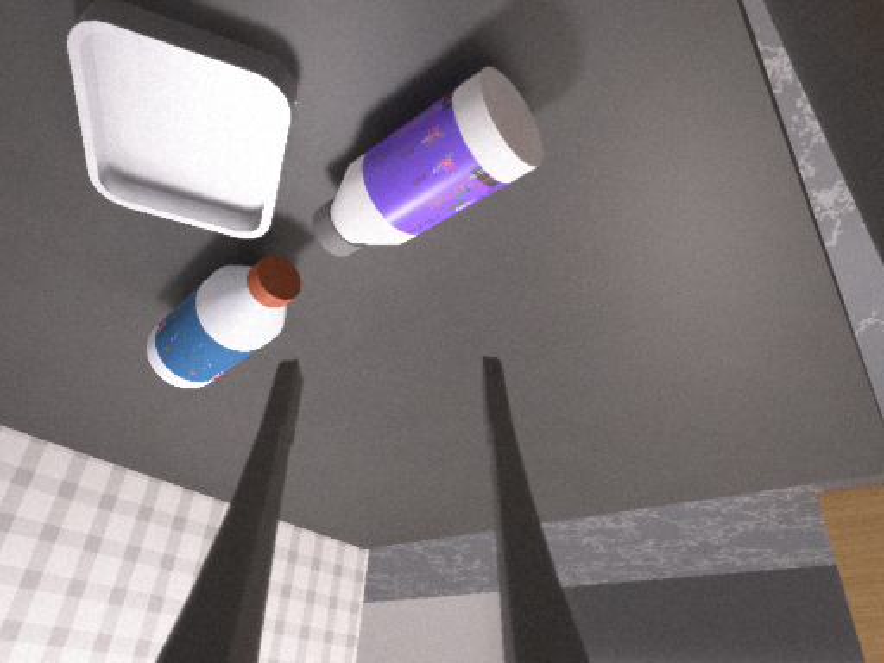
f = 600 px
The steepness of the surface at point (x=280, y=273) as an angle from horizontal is 90 deg.
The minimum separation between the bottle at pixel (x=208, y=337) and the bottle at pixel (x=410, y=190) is 5.2 centimeters.
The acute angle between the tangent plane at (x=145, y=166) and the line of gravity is 90 deg.
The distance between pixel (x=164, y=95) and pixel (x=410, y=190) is 13.0 centimeters.
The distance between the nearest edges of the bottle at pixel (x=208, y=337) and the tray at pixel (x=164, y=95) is 1.4 centimeters.
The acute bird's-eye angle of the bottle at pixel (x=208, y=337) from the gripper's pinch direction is 46 deg.
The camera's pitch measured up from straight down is 57 deg.
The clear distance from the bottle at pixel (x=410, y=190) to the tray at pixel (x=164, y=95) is 2.2 centimeters.
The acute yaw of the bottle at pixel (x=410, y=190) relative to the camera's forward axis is 47 deg.
